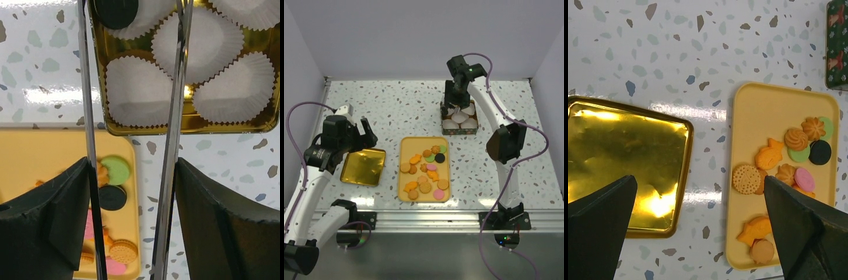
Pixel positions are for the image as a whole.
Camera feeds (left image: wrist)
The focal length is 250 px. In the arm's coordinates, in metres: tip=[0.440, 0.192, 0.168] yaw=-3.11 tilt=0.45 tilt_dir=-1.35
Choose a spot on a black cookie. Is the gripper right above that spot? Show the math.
Black cookie: pixel (115, 1)
Going straight down, the gripper lands at: (145, 95)
Error right in the image ≈ -0.026 m
Error up in the image ≈ 0.093 m
Image right, in the arm's axes = (cos(yaw), sin(yaw)) = (cos(-3.11), sin(-3.11)) = (-1.000, -0.032)
Image up, in the arm's axes = (-sin(yaw), cos(yaw)) = (0.032, -1.000)
Move = error right × image right + error up × image up = -0.026 × (-1.000, -0.032) + 0.093 × (0.032, -1.000) = (0.029, -0.092) m
Target = tip + move = (0.440, 0.192) + (0.029, -0.092) = (0.469, 0.100) m
Length of the move = √(0.029² + (-0.092)²) = 0.096 m
Lined up (within 0.02 m)? 0.096 ≥ 0.02, so no
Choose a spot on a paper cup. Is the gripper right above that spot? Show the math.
Paper cup: pixel (141, 5)
Going straight down, the gripper lands at: (145, 95)
Error right in the image ≈ -0.003 m
Error up in the image ≈ 0.089 m
Image right, in the arm's axes = (cos(yaw), sin(yaw)) = (cos(-3.11), sin(-3.11)) = (-1.000, -0.032)
Image up, in the arm's axes = (-sin(yaw), cos(yaw)) = (0.032, -1.000)
Move = error right × image right + error up × image up = -0.003 × (-1.000, -0.032) + 0.089 × (0.032, -1.000) = (0.006, -0.089) m
Target = tip + move = (0.440, 0.192) + (0.006, -0.089) = (0.446, 0.103) m
Length of the move = √(0.006² + (-0.089)²) = 0.089 m
Lined up (within 0.02 m)? 0.089 ≥ 0.02, so no
